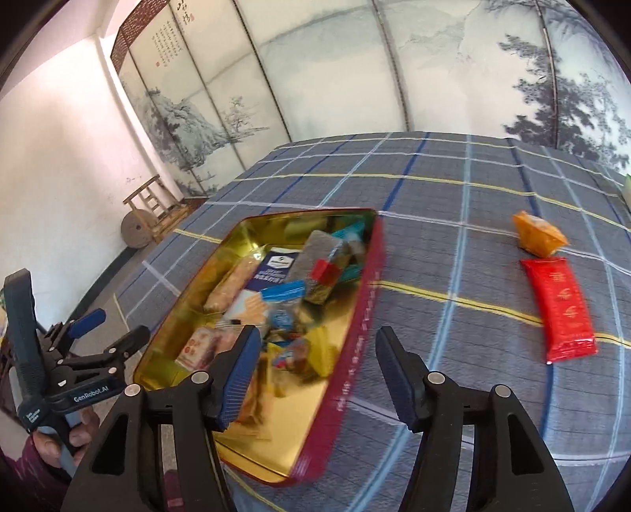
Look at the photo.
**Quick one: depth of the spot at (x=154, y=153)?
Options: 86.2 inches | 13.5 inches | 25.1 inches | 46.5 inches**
86.2 inches

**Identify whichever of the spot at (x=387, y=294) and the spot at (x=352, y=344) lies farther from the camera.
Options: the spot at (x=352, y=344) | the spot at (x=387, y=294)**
the spot at (x=387, y=294)

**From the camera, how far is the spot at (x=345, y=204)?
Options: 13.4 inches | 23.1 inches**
13.4 inches

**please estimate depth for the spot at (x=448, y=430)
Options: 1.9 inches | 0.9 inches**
1.9 inches

